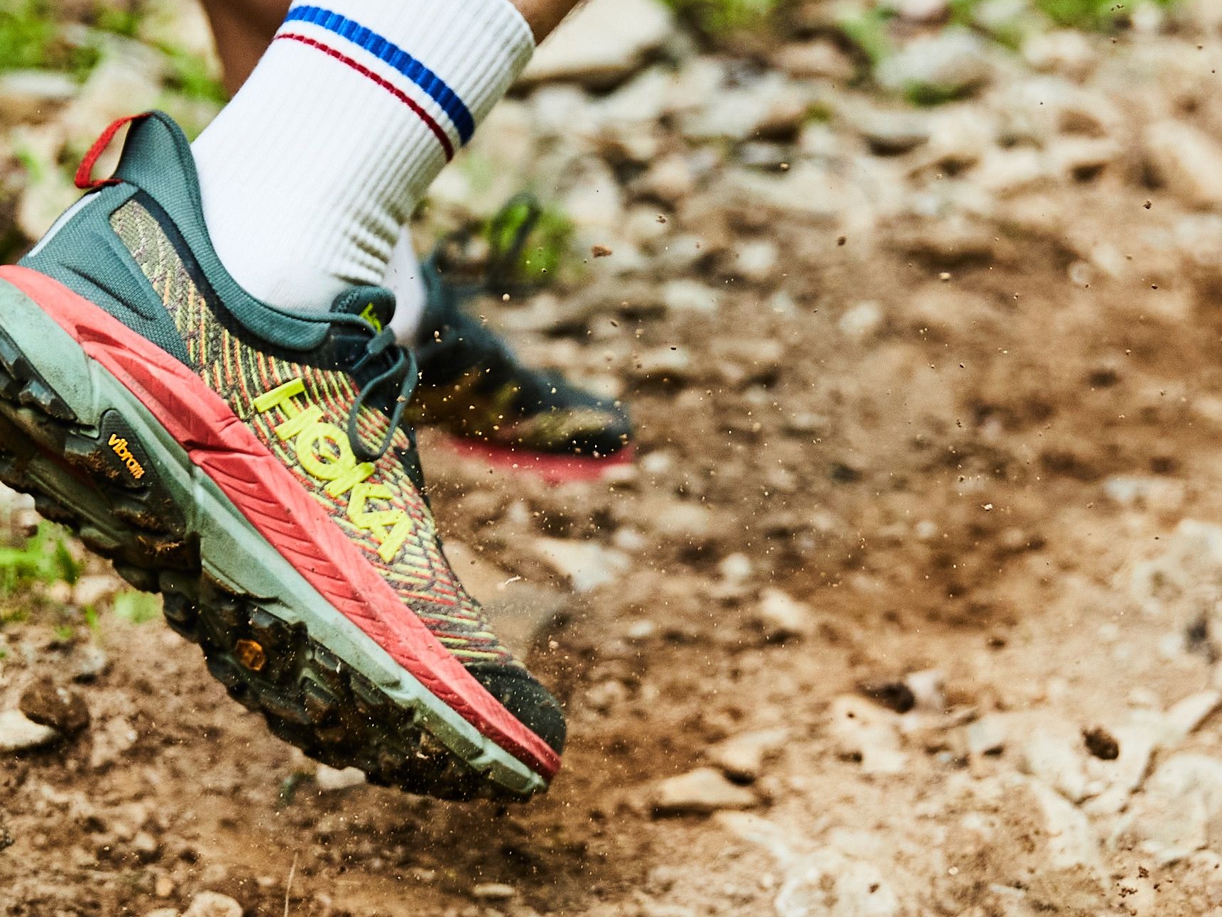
Query: Measure how far the trail running shoe at column 243, row 481 and the white crew sock at column 355, row 119 are from each other. Round it.
Result: Around 13 cm.
Query: What distance separates the trail running shoe at column 243, row 481 from the camera? Round it.
Result: Somewhere near 77 cm.
Query: What's the distance to the white crew sock from the camera position? Round it.
Result: The camera is 78 cm from the white crew sock.
Query: Do you know how wide the trail running shoe at column 243, row 481 is? Round it.
Result: 12 cm, roughly.
